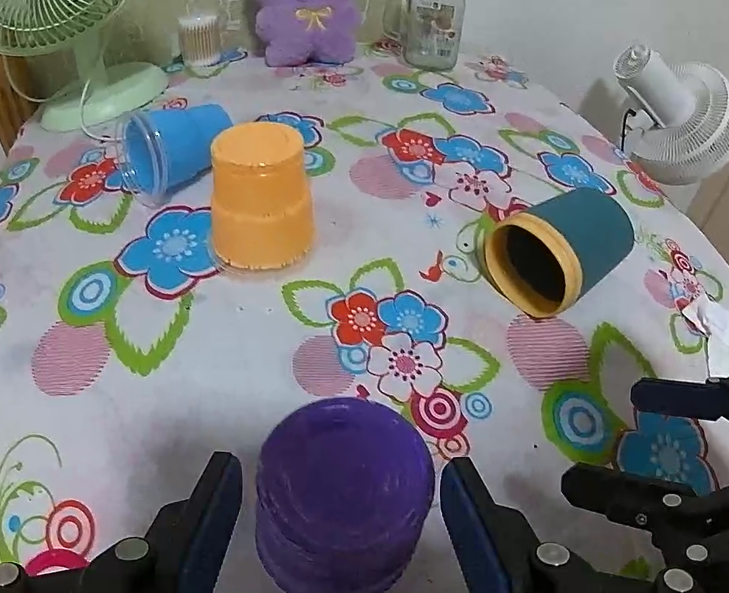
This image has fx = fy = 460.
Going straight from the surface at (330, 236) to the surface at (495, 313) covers 12.1 centimetres.
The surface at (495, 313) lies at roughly 27.4 centimetres from the camera.
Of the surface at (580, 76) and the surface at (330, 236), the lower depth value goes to the surface at (330, 236).
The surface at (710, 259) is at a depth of 35.0 centimetres.
